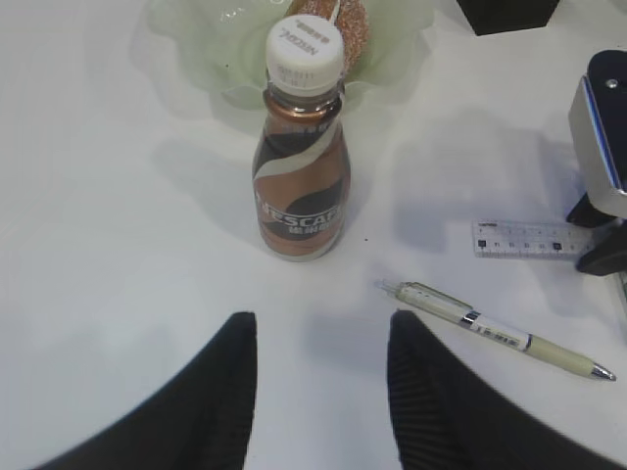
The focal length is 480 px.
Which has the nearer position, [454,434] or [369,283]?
[454,434]

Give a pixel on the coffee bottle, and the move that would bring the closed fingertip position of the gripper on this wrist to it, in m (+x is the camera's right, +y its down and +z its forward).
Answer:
(302, 165), offset (-0.008, -0.058, 0.118)

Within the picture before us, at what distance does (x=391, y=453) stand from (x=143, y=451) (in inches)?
9.46

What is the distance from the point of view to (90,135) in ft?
1.23

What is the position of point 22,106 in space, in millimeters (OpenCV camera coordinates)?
(-232, -90, 386)

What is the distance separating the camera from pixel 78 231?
1.093ft

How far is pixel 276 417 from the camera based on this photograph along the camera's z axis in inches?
10.99

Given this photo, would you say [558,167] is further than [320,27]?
Yes

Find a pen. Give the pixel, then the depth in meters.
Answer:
(496, 330), 0.301 meters

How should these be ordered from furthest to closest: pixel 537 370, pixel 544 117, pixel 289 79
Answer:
pixel 544 117, pixel 537 370, pixel 289 79

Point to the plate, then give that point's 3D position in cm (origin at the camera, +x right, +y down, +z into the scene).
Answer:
[205, 48], at (-9.0, -14.1, 40.0)

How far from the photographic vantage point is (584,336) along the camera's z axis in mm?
310

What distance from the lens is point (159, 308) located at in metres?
0.31

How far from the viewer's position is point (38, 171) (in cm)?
35.6

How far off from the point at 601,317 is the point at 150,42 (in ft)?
1.35

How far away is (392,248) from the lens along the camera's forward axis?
335 millimetres

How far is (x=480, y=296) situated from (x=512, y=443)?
0.27 metres

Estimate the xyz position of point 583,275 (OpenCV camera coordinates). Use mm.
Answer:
(183, 38, 330)

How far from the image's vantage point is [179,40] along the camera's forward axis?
0.36 meters

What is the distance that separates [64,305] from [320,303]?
16.3 centimetres
